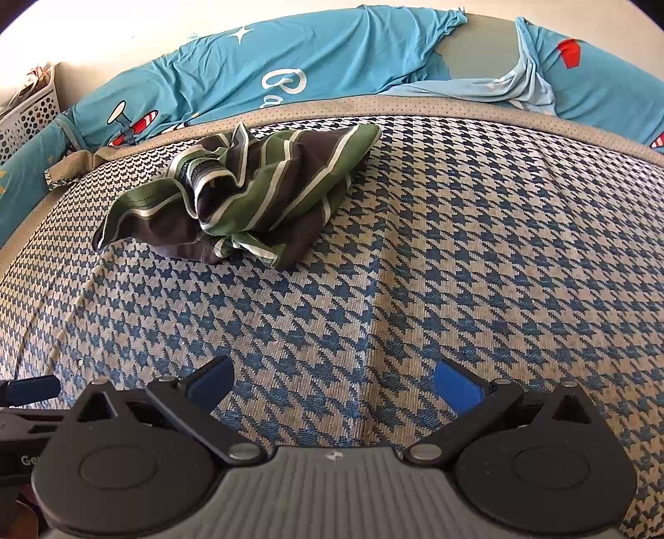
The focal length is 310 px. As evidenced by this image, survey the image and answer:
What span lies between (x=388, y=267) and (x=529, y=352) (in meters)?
0.123

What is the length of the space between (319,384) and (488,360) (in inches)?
4.36

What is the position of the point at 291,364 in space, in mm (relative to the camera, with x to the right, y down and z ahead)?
(-28, 50, 199)

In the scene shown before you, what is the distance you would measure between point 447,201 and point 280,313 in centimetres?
18.6

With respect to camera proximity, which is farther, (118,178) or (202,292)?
(118,178)

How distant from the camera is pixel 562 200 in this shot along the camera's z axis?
0.828 feet

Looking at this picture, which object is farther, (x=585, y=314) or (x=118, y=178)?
(x=118, y=178)

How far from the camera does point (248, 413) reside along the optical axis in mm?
179

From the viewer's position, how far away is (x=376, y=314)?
0.207m

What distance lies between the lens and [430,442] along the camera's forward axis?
2.37 inches

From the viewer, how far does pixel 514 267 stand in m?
0.223

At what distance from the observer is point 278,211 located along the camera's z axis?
25.1cm

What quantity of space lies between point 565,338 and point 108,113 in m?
0.851

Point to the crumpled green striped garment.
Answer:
(245, 195)

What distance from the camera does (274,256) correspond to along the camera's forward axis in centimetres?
23.1

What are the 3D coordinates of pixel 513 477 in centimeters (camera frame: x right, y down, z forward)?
(3.4, 3.6, 4.4)

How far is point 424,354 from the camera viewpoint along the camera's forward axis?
191 millimetres

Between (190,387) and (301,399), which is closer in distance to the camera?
(190,387)
